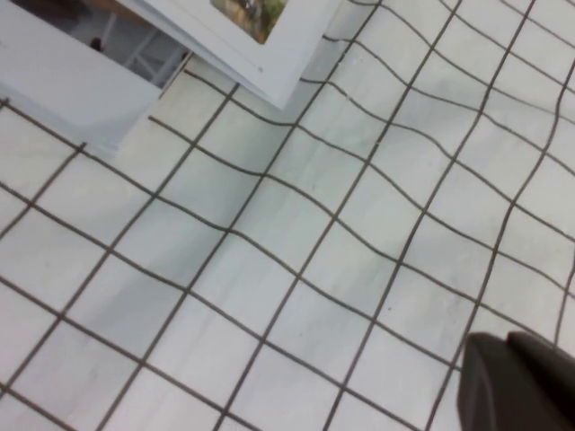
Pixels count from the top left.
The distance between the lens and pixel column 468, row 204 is 33.1 centimeters.
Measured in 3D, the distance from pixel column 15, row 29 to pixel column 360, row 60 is 20.0 centimeters.
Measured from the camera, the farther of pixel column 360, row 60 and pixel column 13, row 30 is pixel column 360, row 60.
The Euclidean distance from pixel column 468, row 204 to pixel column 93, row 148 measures 21.8 centimeters.
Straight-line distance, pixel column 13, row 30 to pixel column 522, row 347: 30.1 centimeters.
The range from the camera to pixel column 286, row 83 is 33.1 centimeters.
